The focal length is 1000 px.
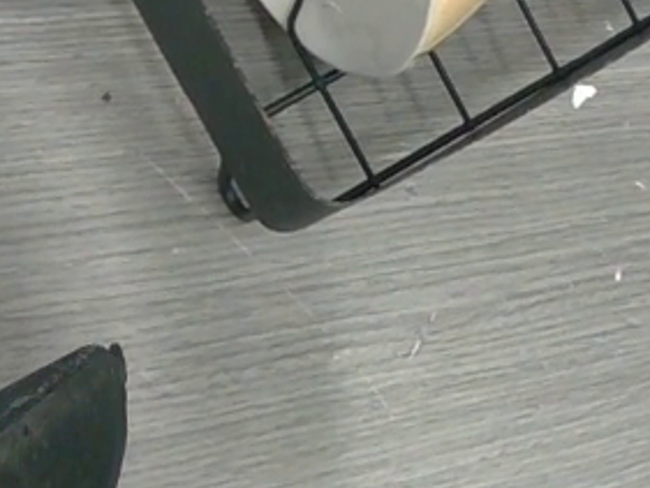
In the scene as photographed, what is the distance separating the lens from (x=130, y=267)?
0.288m

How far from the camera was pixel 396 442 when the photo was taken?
0.306 meters

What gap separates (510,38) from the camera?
32.9 cm

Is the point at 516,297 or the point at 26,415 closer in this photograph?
the point at 26,415

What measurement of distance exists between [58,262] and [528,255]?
0.146m

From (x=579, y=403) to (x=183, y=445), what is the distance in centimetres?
13.0

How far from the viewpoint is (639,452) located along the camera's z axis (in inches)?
13.02

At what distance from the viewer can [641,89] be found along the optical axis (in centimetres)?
34.3

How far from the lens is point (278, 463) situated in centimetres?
29.5

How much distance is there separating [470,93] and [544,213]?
0.047 meters

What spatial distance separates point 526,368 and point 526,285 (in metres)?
0.027

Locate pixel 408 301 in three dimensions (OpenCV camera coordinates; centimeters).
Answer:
(2.7, 1.8, 31.1)

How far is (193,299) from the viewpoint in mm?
293

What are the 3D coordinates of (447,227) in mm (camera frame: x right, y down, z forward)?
(40, -5, 318)

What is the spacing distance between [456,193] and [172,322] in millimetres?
98

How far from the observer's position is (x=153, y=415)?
28.7 centimetres

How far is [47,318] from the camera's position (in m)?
0.281

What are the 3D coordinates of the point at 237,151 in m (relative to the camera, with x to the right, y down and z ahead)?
(-0.021, -0.023, 0.253)

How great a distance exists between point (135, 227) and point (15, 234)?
32 mm

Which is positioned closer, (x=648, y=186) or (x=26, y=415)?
(x=26, y=415)
